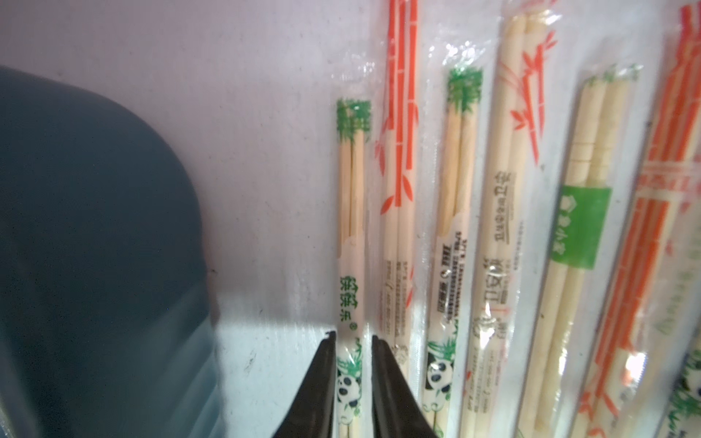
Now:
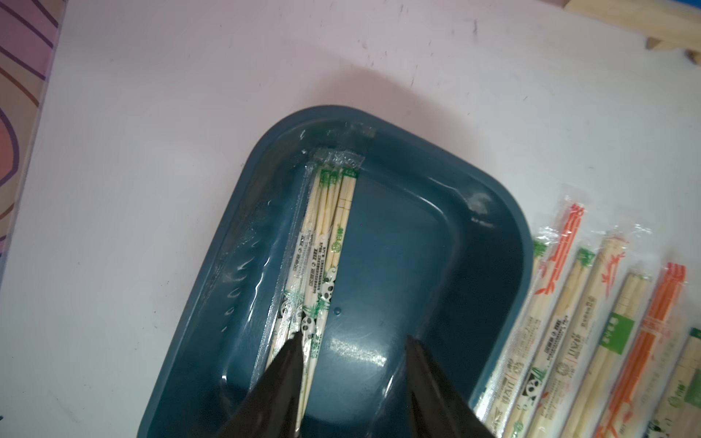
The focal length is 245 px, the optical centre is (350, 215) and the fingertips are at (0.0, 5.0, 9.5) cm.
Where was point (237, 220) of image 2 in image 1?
out of view
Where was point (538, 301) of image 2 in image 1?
[391, 226]
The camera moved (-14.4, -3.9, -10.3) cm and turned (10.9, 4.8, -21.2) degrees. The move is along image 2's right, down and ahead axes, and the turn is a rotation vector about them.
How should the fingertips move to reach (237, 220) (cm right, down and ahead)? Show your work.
Match in image 1: out of view, so can't triangulate
Depth ≈ 13.9 cm
Right of the camera = (x − centre x) × depth ÷ focal length = (237 − 350) × 13.9 ÷ 245 = -6.4 cm
Down from the camera = (y − centre y) × depth ÷ focal length = (220 − 215) × 13.9 ÷ 245 = 0.3 cm
From the fingertips = (right, down, depth) − fingertips = (-6.4, 0.3, 13.9) − (0.0, 5.0, 9.5) = (-6.4, -4.7, 4.4) cm
If I closed now, would that point be between the fingertips? no
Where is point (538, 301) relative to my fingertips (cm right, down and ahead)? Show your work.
Match in image 1: (391, 226)
Lens distortion: small
Corrected for the turn = (391, 226) rotated by (-10.9, -4.8, 21.2) degrees = (356, 283)
Parallax in x = 356 − 538 = -182 px
Pixels from centre = 356 − 350 = 6 px
Depth = (focal length × move right − pixels from centre × move ahead) ÷ parallax = (245 × (-14.4) − 6 × (-10.3)) ÷ (-182) = (-3528 − (-61.8)) ÷ (-182) = -3466.2 ÷ (-182) = 19.0 cm
Right of the camera ≈ 14.6 cm
Down from the camera ≈ 6.3 cm
From the fingertips = (right, down, depth) − fingertips = (14.6, 6.3, 19.0) − (0.0, 5.0, 9.5) = (14.6, 1.3, 9.5) cm
If I closed now, would that point be between the fingertips? no
